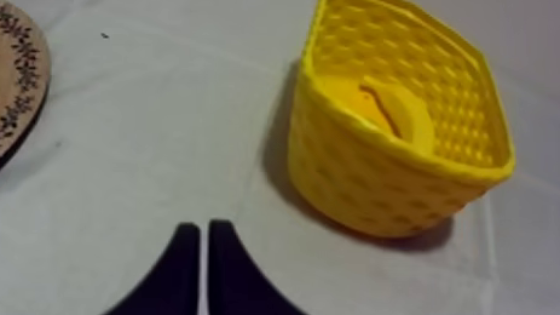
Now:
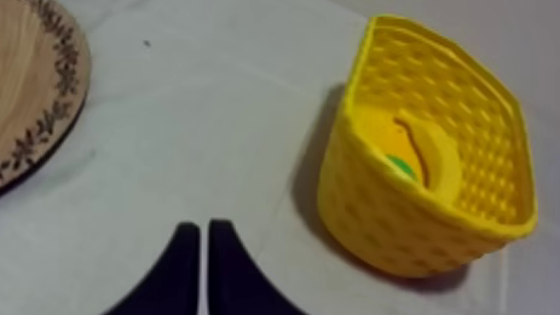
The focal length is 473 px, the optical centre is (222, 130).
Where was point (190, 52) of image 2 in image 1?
[148, 41]
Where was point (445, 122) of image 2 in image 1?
[411, 84]
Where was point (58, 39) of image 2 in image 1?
[16, 39]
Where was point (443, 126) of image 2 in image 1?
[409, 88]
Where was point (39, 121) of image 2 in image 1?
[2, 117]
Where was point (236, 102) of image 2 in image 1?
[198, 83]
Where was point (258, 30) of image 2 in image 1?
[214, 15]
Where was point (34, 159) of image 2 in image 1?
[0, 153]
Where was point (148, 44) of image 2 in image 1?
[106, 36]
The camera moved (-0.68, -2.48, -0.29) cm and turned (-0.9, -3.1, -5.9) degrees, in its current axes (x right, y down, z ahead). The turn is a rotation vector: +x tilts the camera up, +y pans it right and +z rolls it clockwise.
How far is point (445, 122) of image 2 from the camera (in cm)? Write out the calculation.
Same point in image 1: (411, 84)
Lens distortion: too large to triangulate
Depth ≈ 45.1 cm
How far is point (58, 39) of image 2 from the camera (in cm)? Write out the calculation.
Same point in image 1: (16, 39)
Lens distortion: too large to triangulate
Depth ≈ 40.9 cm
